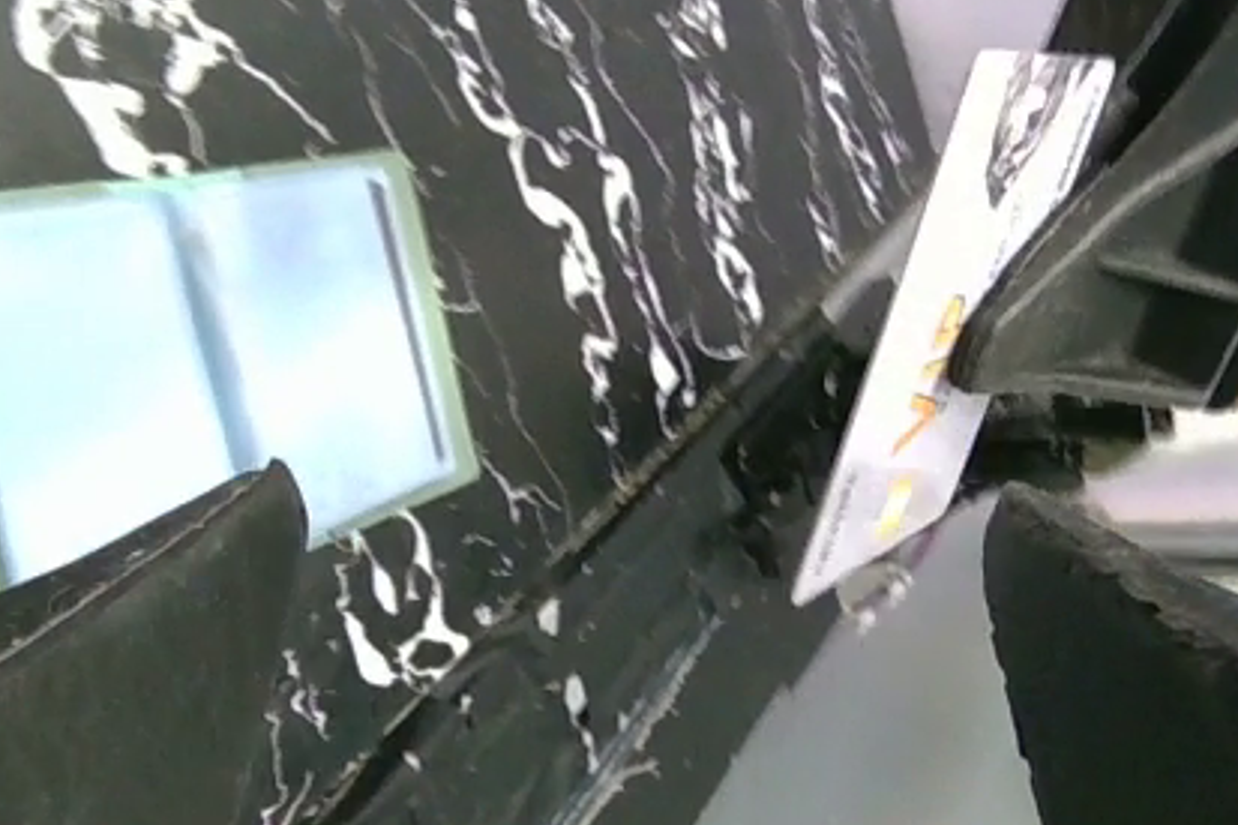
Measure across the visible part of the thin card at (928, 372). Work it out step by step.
True span: about 8.6 cm
Endpoints: (851, 574), (1051, 54)
Apparent span = sqrt((1051 - 851)^2 + (574 - 54)^2) = 557 px
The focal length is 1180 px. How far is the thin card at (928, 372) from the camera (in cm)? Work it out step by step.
Depth = focal length * true span / apparent span = 1180 * 8.6 / 557 = 18.2 cm
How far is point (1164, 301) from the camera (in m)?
0.222
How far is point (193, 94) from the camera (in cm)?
30.5
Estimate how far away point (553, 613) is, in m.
0.402
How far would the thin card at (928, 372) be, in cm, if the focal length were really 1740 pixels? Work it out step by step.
Depth = focal length * true span / apparent span = 1740 * 8.6 / 557 = 26.9 cm
